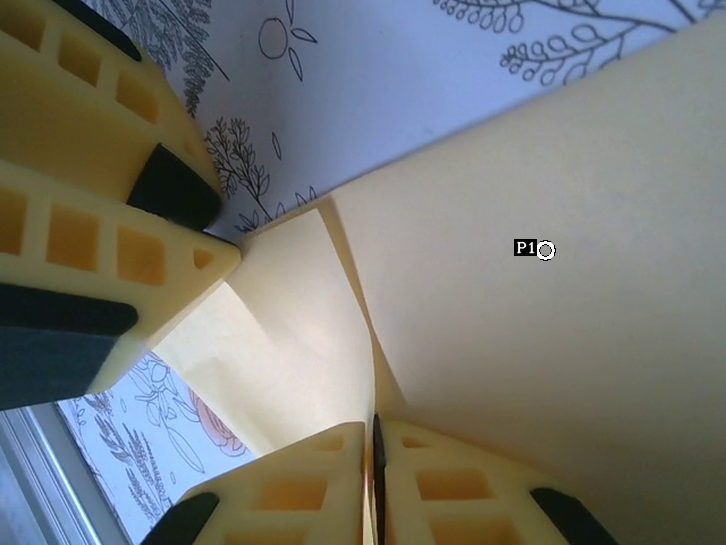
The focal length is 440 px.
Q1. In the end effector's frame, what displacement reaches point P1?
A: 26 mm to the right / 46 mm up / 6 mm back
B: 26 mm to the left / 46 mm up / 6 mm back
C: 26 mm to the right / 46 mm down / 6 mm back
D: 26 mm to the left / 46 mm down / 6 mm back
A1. A

